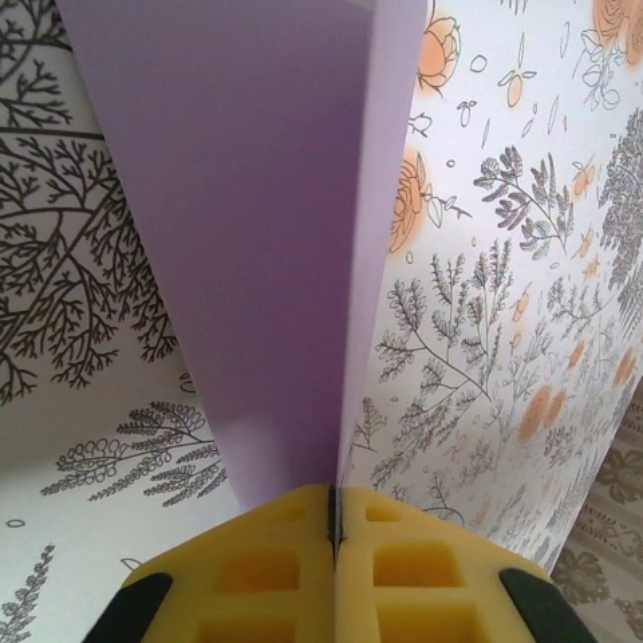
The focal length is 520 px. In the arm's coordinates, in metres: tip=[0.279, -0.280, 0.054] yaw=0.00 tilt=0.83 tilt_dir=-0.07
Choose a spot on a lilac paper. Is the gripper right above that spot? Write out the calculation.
Lilac paper: pixel (229, 103)
Where the gripper would land: (234, 440)
Offset right in the image: about 0.005 m
Offset up in the image: about 0.067 m
Image right, in the arm's axes = (cos(yaw), sin(yaw)) = (cos(0.00), sin(0.00)) = (1.000, 0.000)
Image up, in the arm's axes = (-sin(yaw), cos(yaw)) = (0.000, 1.000)
Move = offset right * image right + offset up * image up = 0.005 * (1.000, 0.000) + 0.067 * (0.000, 1.000) = (0.005, 0.067) m
New position = tip + move = (0.279, -0.280) + (0.005, 0.067) = (0.284, -0.213) m
Distance to move = sqrt(0.005^2 + 0.067^2) = 0.067 m
Lined up (within 0.02 m)? 0.067 >= 0.02, so no
